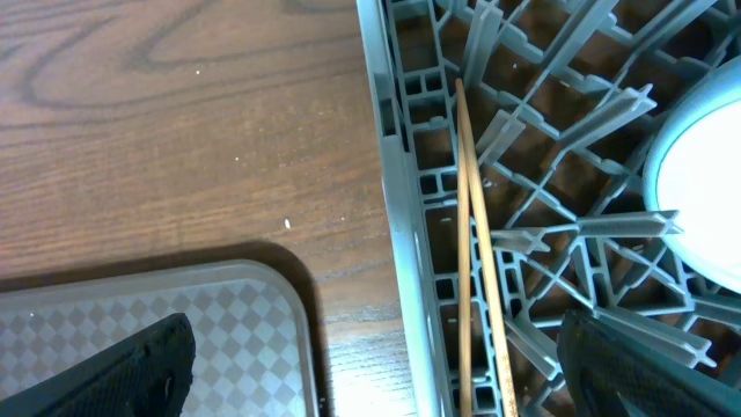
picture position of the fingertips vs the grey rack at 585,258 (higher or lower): Lower.
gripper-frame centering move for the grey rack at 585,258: 13.0 centimeters to the right, then 5.1 centimeters down.
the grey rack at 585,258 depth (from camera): 22.4 centimeters.
